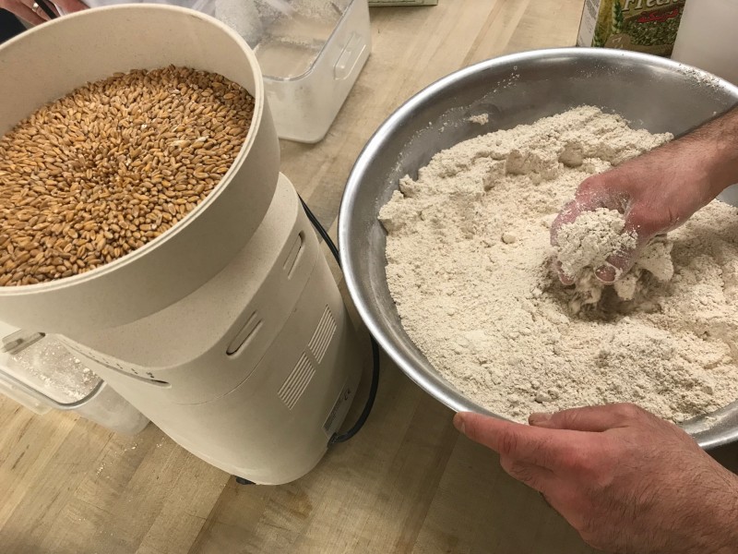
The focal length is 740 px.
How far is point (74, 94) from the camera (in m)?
0.582
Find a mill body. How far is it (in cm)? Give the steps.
Location: (244, 355)
Edges: (160, 427), (332, 278)
Span in pixels = √((332 − 160)² + (427 − 278)²) = 228 px
Actual span ≈ 19.0 cm
Depth = focal length × actual span / span in pixels = 740 × 19.0 / 228 = 61.7 cm
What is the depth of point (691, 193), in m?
0.708
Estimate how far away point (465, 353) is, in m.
0.711
